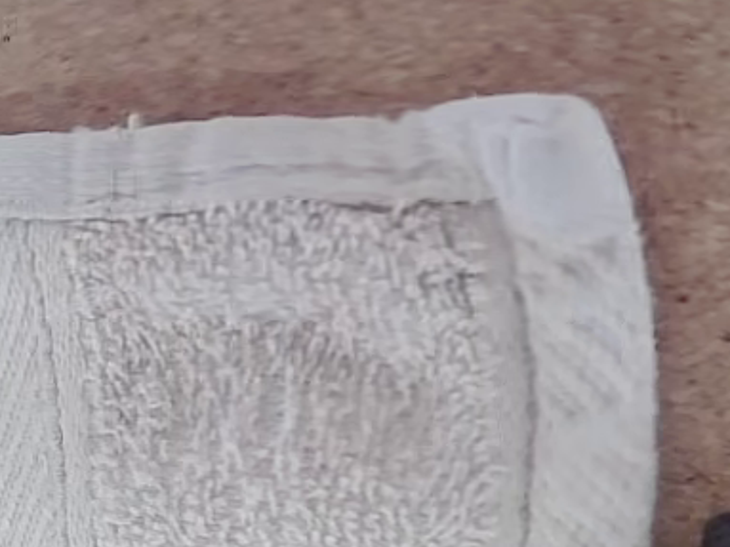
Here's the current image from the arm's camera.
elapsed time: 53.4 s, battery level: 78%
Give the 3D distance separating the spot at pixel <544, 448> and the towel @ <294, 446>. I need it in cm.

2.8

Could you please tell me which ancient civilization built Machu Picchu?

Machu Picchu was built by the Inca civilization.

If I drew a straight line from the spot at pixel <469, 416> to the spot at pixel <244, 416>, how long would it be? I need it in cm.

2.6

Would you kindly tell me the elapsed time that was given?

53.4 s

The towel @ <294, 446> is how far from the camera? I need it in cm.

11.7

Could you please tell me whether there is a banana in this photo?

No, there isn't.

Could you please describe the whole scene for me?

The photo is a close, slightly blurry view of the corner of a pale, off-white terry cloth with a looped texture and smooth hemmed edges. It lies on a brown, speckled surface, and a small part of something dark shows at the lower right edge.

